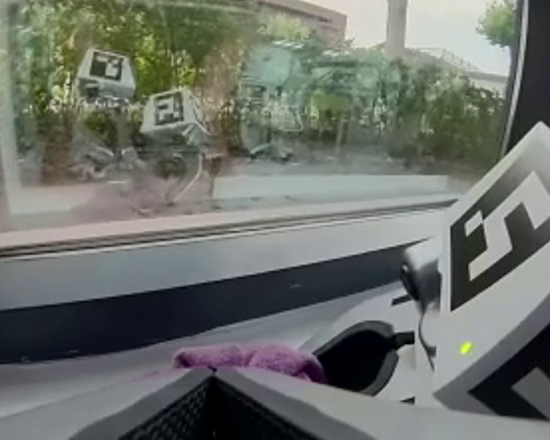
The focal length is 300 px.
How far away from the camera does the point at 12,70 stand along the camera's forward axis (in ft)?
0.54

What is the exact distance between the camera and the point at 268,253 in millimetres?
270

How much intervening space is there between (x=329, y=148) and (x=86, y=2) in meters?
0.29

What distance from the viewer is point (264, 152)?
316mm

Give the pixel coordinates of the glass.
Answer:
[226,56]

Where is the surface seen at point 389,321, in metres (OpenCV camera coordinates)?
(0.063, 0.054, 0.159)

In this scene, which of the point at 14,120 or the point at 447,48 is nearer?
the point at 14,120

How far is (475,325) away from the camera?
77mm

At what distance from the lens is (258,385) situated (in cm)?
9.1

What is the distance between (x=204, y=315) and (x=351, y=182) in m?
0.26

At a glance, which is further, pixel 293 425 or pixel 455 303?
pixel 455 303

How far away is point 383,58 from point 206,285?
13.53 inches

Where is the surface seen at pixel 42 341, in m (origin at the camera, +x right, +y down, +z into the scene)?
(-0.156, 0.086, 0.159)

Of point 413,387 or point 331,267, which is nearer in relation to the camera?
point 413,387

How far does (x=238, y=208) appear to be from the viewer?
32.0 centimetres

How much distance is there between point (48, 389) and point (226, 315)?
0.475ft

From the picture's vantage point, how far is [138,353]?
7.83 inches

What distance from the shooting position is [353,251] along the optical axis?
0.989 ft
